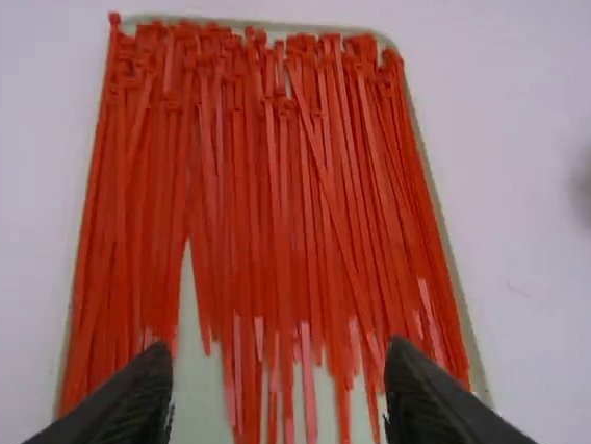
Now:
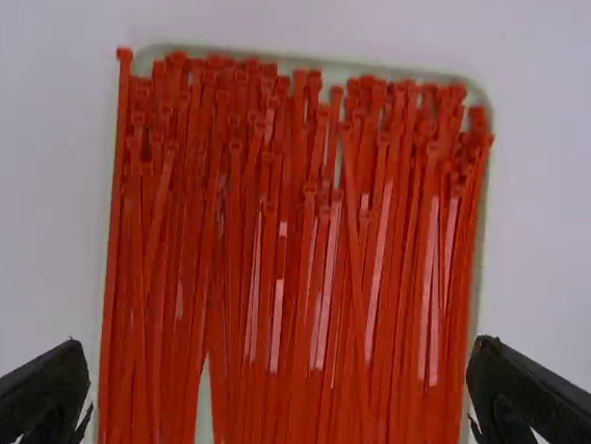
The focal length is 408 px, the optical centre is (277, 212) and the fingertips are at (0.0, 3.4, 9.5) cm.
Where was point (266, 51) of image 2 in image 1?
[223, 18]
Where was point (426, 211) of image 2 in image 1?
[365, 108]
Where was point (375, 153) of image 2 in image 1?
[315, 77]
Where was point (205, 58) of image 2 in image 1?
[176, 25]
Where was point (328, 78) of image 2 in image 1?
[271, 35]
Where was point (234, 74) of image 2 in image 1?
[199, 33]
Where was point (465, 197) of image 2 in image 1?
[394, 96]
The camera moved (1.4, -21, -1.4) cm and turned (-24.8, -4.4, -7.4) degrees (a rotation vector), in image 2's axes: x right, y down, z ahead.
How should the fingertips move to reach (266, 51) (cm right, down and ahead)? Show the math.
Same point in image 1: (223, 18)
Lens distortion: small
With the camera's turn undone = (223, 18) rotated by (24.8, 4.4, 7.4) degrees = (290, -282)
Parallax in y = -282 - 51 = -333 px
Pixels from centre = -282 - 212 = -494 px
Depth = (focal length * move down - pixels from centre * move ahead) / parallax = (408 * (-21) - (-494) * (-1.4)) / (-333) = (-8568 - 691.6) / (-333) = -9259.6 / (-333) = 27.8 cm
Right of the camera = (x - centre x) * depth / focal length = (266 - 277) * 27.8 / 408 = -0.7 cm
Down from the camera = (y - centre y) * depth / focal length = (51 - 212) * 27.8 / 408 = -11.0 cm
Offset = (right, down, depth) - fingertips = (-0.7, -11.0, 27.8) - (0.0, 3.4, 9.5) = (-0.7, -14.4, 18.3) cm
Would the fingertips close on that exact spot? no
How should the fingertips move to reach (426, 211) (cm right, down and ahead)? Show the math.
Same point in image 1: (365, 108)
Lens distortion: small
With the camera's turn undone = (365, 108) rotated by (24.8, 4.4, 7.4) degrees = (455, -105)
Parallax in y = -105 - 211 = -316 px
Pixels from centre = -105 - 212 = -317 px
Depth = (focal length * move down - pixels from centre * move ahead) / parallax = (408 * (-21) - (-317) * (-1.4)) / (-316) = (-8568 - 443.8) / (-316) = -9011.8 / (-316) = 28.5 cm
Right of the camera = (x - centre x) * depth / focal length = (426 - 277) * 28.5 / 408 = 10.4 cm
Down from the camera = (y - centre y) * depth / focal length = (211 - 212) * 28.5 / 408 = -0.1 cm
Offset = (right, down, depth) - fingertips = (10.4, -0.1, 28.5) - (0.0, 3.4, 9.5) = (10.4, -3.5, 19.0) cm
Would the fingertips close on that exact spot? no
